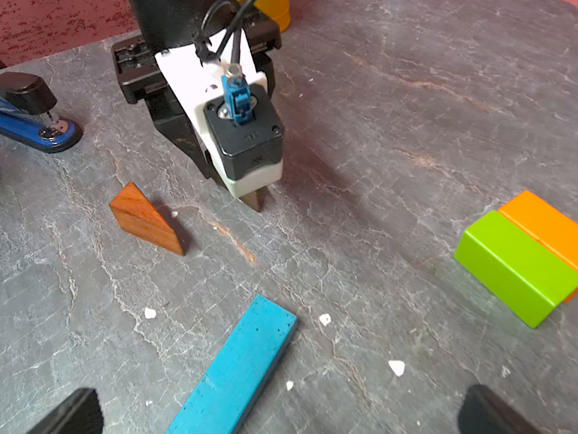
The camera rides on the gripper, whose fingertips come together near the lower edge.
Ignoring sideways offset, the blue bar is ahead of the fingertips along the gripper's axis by 7.7 cm.
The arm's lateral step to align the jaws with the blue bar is 2.6 cm left.
